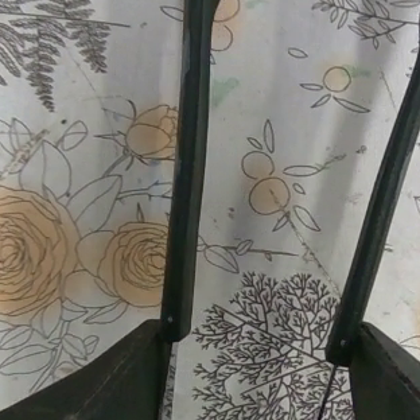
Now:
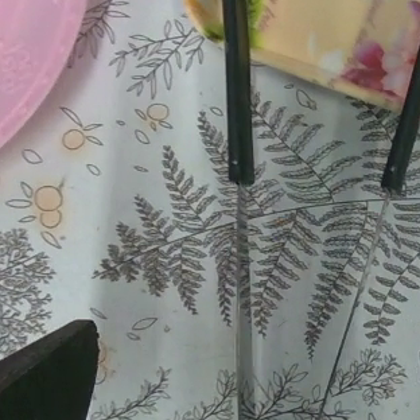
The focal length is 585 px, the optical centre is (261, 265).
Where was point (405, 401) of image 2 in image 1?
out of view
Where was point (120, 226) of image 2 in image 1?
out of view
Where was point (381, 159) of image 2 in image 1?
out of view
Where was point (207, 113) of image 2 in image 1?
out of view
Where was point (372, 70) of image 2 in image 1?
out of view
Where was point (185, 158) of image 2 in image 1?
out of view
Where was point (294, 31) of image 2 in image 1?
out of view
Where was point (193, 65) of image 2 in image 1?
out of view
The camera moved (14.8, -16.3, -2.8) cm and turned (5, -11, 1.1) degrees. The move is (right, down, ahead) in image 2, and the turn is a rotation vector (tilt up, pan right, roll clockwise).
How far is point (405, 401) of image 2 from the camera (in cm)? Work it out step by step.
In image 1: out of view, so can't triangulate
Estimated depth: about 19.3 cm
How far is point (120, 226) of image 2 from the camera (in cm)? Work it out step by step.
In image 1: out of view, so can't triangulate
Estimated depth: about 21.3 cm
